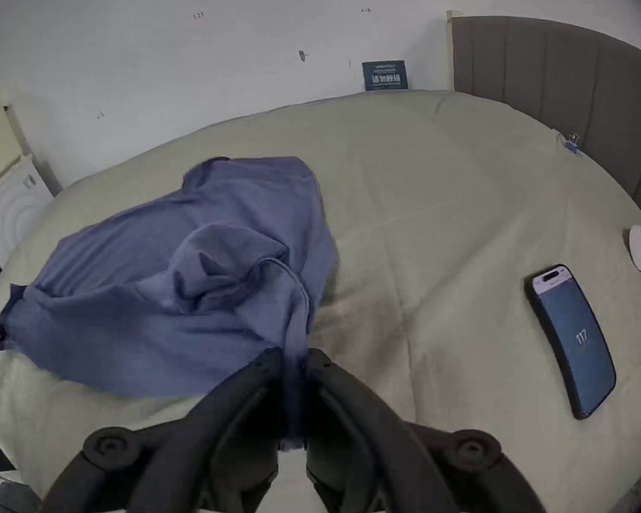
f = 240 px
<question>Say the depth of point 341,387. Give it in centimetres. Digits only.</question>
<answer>7.7</answer>
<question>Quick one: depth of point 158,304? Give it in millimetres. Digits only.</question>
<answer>206</answer>
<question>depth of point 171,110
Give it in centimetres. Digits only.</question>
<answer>77.9</answer>
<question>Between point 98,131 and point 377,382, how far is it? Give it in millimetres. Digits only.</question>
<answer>1453</answer>
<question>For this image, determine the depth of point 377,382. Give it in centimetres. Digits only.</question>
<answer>16.2</answer>
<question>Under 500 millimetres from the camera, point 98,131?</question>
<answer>No.</answer>
